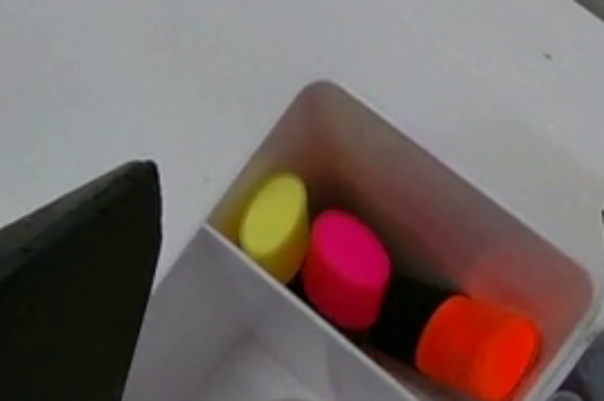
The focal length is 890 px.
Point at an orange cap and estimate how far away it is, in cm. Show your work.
Position in the image: (476, 348)
Edges: (459, 388), (497, 306)
Apparent span = √((497 - 459)² + (388 - 306)²) = 90 px
Physical span ≈ 2.5 cm
Depth = focal length × physical span / apparent span = 890 × 2.5 / 90 = 24.7 cm
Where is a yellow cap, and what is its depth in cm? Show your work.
Position in the image: (276, 215)
Edges: (273, 176), (273, 275)
Apparent span = 275 - 176 = 99 px
Physical span ≈ 2.7 cm
Depth = focal length × physical span / apparent span = 890 × 2.7 / 99 = 24.3 cm
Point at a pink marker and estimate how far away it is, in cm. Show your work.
Position in the image: (345, 264)
Edges: (308, 258), (387, 284)
Apparent span = √((387 - 308)² + (284 - 258)²) = 83 px
Physical span ≈ 2.3 cm
Depth = focal length × physical span / apparent span = 890 × 2.3 / 83 = 24.7 cm
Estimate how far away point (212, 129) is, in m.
0.371
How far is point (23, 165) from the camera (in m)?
0.356
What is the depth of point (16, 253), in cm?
10.2
